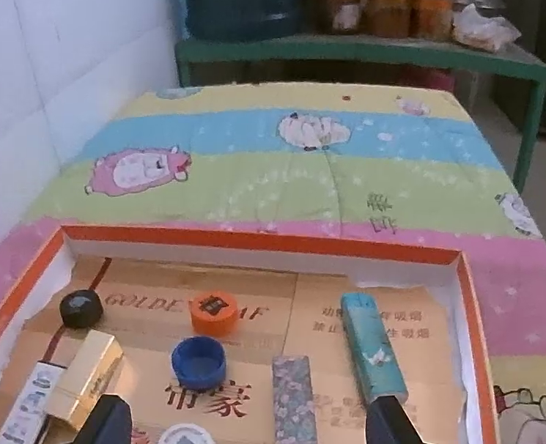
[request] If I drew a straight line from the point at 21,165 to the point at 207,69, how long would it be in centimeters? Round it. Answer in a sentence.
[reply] The segment joining the point at 21,165 and the point at 207,69 has a length of 67 centimetres.
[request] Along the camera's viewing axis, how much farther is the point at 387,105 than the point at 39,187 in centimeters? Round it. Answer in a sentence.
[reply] The additional distance from the camera to the point at 387,105, beyond the point at 39,187, is 14 centimetres.
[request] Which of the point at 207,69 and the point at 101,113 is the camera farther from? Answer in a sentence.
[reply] Measured from the camera, the farther of the point at 207,69 and the point at 101,113 is the point at 207,69.
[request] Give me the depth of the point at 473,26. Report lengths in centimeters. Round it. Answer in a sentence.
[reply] The point at 473,26 has a depth from the camera of 85 centimetres.
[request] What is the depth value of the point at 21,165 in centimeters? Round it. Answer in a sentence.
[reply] Measured from the camera, the point at 21,165 is 43 centimetres away.
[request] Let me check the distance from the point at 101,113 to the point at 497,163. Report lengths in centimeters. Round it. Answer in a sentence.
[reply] The distance separating the point at 101,113 and the point at 497,163 is roughly 52 centimetres.
